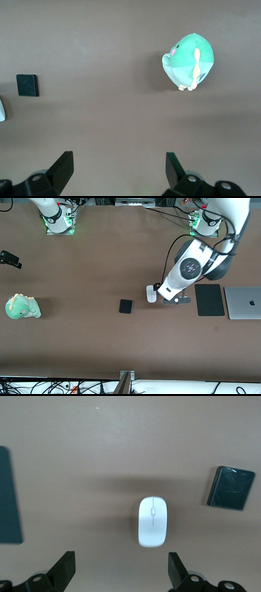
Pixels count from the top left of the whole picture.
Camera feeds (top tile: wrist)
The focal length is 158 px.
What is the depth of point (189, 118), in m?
0.57
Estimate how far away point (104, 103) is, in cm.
59.0
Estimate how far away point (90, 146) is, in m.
0.63
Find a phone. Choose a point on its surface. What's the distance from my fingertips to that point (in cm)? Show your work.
Where the fingertips would meet: at (121, 156), depth ~ 16.4 cm
Phone: at (27, 85), depth ~ 59.3 cm
Ahead = object depth - fingertip depth = 59.3 - 16.4 = 42.9 cm
Right of the fingertips ~ -38.2 cm
Down from the fingertips ~ -10.9 cm
Straight-line distance = sqrt(ahead**2 + right**2 + down**2) = sqrt(42.9**2 + (-38.2)**2 + (-10.9)**2) = 58.5 cm
